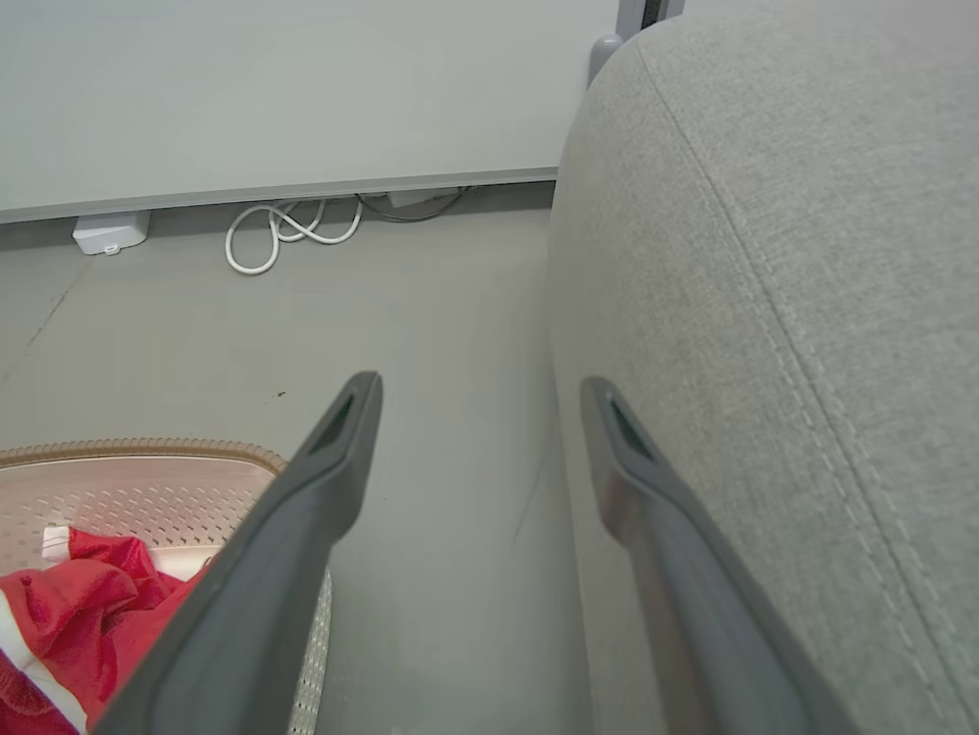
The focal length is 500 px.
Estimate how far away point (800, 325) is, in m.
0.146
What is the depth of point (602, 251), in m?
0.260
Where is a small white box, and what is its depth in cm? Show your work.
Position in the image: (108, 233)
Endpoints: (74, 237), (147, 231)
Apparent size = sqrt((147 - 74)^2 + (237 - 231)^2) = 73 px
Physical size ≈ 9.9 cm
Distance = focal length * physical size / apparent size = 500 * 9.9 / 73 = 67.8 cm
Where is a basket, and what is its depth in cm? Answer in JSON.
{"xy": [91, 481], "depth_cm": 35.2}
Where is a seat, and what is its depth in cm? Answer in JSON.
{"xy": [855, 256], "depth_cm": 14.9}
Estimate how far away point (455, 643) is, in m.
0.394
